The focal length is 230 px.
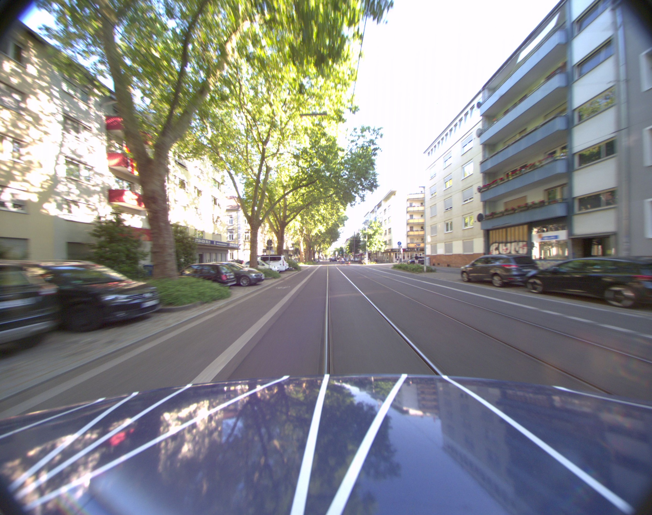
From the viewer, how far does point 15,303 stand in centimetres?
366

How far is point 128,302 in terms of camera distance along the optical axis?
18.4ft

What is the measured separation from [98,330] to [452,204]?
31.7 meters

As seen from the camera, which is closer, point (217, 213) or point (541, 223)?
point (541, 223)

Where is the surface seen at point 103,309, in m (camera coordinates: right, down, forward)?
(-5.13, 1.12, 5.24)

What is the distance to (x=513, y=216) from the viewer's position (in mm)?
17908

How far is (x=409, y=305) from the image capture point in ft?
25.6

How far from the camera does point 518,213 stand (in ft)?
57.0

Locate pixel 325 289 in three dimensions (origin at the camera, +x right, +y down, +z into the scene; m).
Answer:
(-0.08, 1.53, 11.95)

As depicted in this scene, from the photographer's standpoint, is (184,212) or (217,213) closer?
(184,212)

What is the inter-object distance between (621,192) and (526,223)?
5275 millimetres

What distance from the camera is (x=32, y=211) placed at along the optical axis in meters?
13.2

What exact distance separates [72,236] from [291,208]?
23.0 metres

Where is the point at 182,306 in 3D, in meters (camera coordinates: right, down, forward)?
(-4.72, 1.52, 7.48)

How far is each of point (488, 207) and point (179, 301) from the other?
25232 millimetres

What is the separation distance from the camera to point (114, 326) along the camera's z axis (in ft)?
17.3

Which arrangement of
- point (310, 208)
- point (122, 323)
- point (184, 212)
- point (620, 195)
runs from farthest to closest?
point (310, 208)
point (184, 212)
point (620, 195)
point (122, 323)

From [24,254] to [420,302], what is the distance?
57.5ft

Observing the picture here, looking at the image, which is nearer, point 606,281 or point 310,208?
point 606,281

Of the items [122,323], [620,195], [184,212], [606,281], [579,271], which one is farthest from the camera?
[184,212]

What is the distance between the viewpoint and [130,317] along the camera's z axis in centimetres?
557

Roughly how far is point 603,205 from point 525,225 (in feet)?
15.9

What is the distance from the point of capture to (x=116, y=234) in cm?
1548
